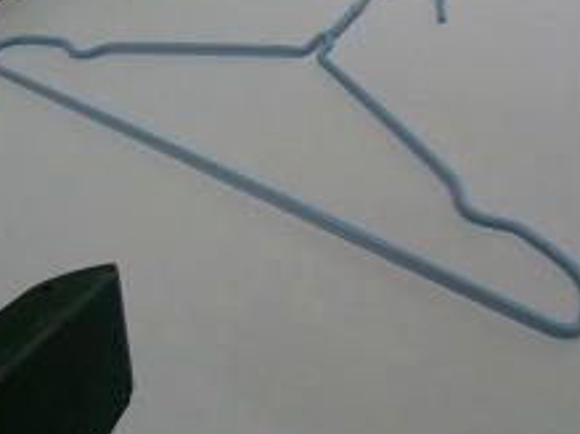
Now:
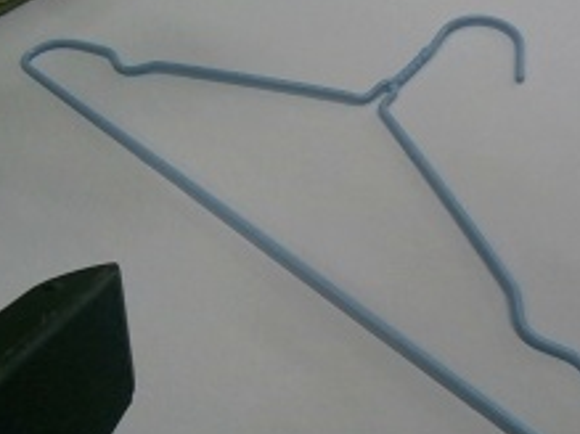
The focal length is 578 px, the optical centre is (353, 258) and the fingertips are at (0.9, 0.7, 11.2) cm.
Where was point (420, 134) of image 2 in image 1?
[358, 73]
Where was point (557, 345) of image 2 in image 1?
[498, 218]
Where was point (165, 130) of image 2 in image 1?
[125, 100]
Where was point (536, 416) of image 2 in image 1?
[485, 277]
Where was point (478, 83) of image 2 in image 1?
[405, 28]
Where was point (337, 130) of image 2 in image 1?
[283, 79]
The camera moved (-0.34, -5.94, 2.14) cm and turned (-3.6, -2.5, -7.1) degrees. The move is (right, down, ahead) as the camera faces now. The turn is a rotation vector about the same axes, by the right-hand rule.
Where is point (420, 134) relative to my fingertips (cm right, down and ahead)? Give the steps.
In image 1: (358, 73)
Lens distortion: small
Corrected for the turn = (358, 73) rotated by (3.6, 2.5, 7.1) degrees = (409, 35)
Disparity in y = 35 - 134 = -99 px
Pixels from centre = 35 - 258 = -223 px
Depth = (focal length × move down - pixels from centre × move ahead) / disparity = (578 × (-5.94) - (-223) × 2.14) / (-99) = (-3433.32 - (-477.22)) / (-99) = -2956.1 / (-99) = 29.9 cm
Right of the camera = (x - centre x) × depth / focal length = (420 - 353) × 29.9 / 578 = 3.5 cm
Down from the camera = (y - centre y) × depth / focal length = (134 - 258) × 29.9 / 578 = -6.4 cm
Offset = (right, down, depth) - fingertips = (3.5, -6.4, 29.9) - (0.9, 0.7, 11.2) = (2.6, -7.1, 18.7) cm
If I closed now, would that point be between the fingertips? no
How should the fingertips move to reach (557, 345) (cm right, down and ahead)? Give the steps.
In image 1: (498, 218)
Lens distortion: small
Corrected for the turn = (498, 218) rotated by (3.6, 2.5, 7.1) degrees = (532, 201)
Disparity in y = 201 - 345 = -144 px
Pixels from centre = 201 - 258 = -57 px
Depth = (focal length × move down - pixels from centre × move ahead) / disparity = (578 × (-5.94) - (-57) × 2.14) / (-144) = (-3433.32 - (-121.98)) / (-144) = -3311.34 / (-144) = 23.0 cm
Right of the camera = (x - centre x) × depth / focal length = (557 - 353) × 23.0 / 578 = 8.1 cm
Down from the camera = (y - centre y) × depth / focal length = (345 - 258) × 23.0 / 578 = 3.5 cm
Offset = (right, down, depth) - fingertips = (8.1, 3.5, 23.0) - (0.9, 0.7, 11.2) = (7.2, 2.8, 11.8) cm
If I closed now, would that point be between the fingertips? no
